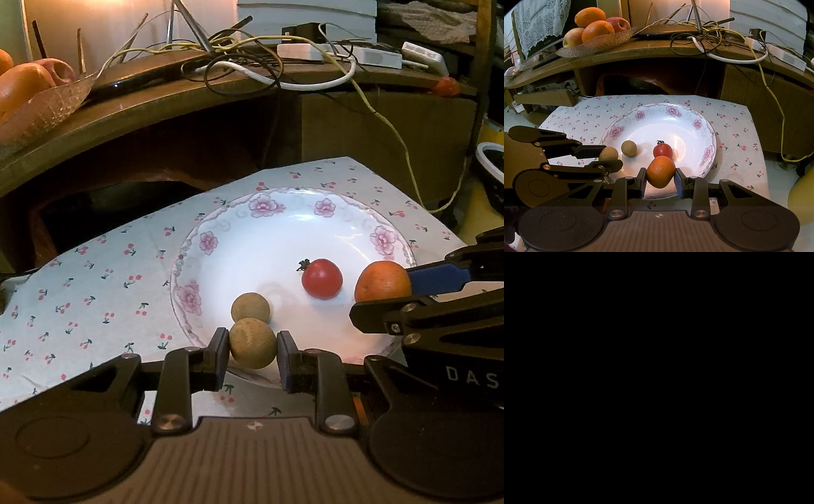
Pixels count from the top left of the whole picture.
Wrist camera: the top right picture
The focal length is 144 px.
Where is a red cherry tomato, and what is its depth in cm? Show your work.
Location: (663, 150)
Endpoints: (653, 149), (673, 152)
Size in the image = √((673 - 653)² + (152 - 149)²) = 20 px
Real size ≈ 2.9 cm
Distance = focal length · real size / size in the image = 144 · 2.9 / 20 = 20.9 cm
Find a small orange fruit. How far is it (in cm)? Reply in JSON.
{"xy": [660, 172], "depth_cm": 12.7}
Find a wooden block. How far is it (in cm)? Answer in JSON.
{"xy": [544, 98], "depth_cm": 39.6}
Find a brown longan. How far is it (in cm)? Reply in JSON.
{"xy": [629, 148], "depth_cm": 21.8}
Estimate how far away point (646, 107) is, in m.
0.271
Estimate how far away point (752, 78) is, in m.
0.248
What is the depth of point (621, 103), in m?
0.345
